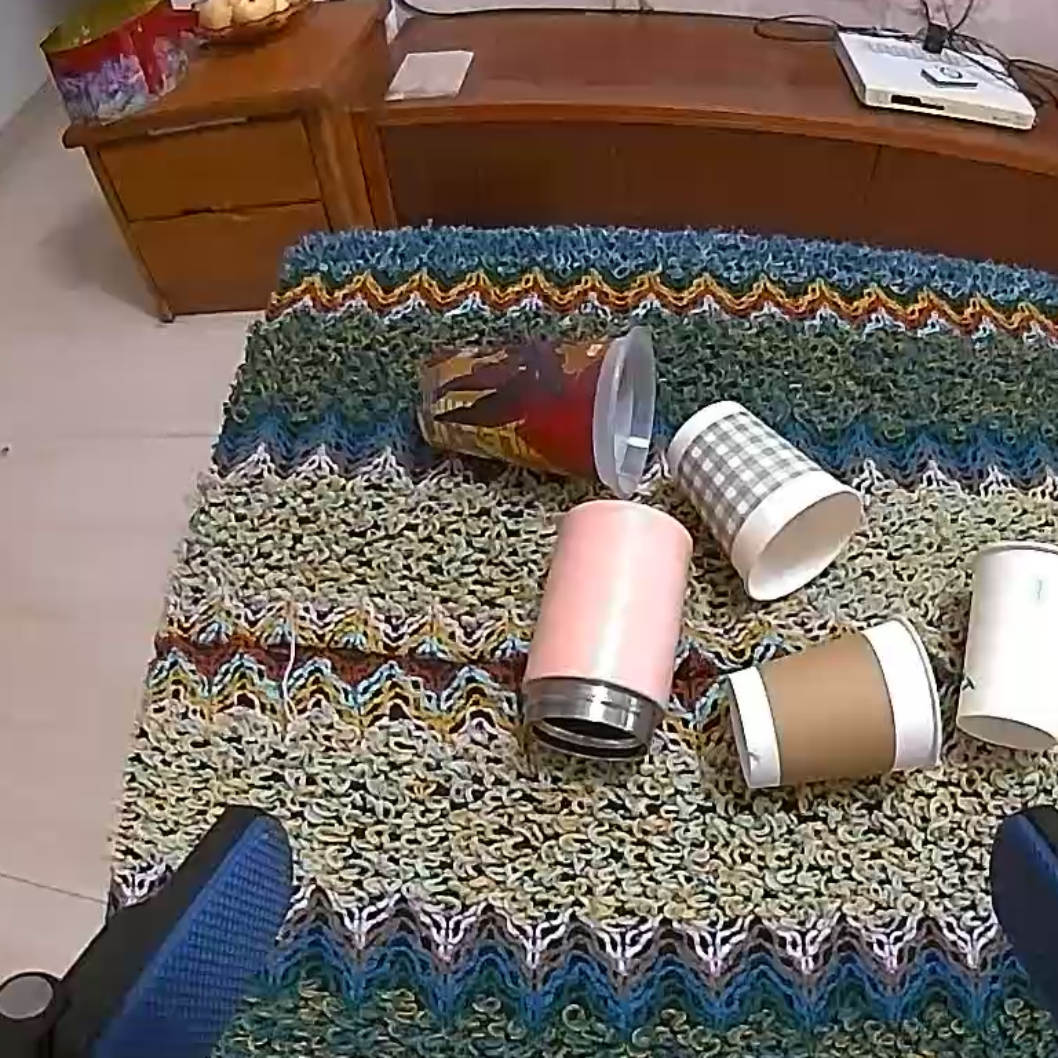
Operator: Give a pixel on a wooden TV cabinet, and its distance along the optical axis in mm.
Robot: <769, 149>, 1255 mm
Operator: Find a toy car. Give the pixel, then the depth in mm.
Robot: No toy car in view, so I can't say.
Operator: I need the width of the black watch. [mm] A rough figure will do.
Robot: There isn't a black watch in this view.
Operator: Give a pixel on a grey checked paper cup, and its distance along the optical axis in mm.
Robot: <762, 496>, 392 mm
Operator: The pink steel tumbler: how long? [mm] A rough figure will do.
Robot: 116 mm
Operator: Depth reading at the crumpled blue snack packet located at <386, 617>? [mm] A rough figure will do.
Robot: This photo doesn't show any crumpled blue snack packet.
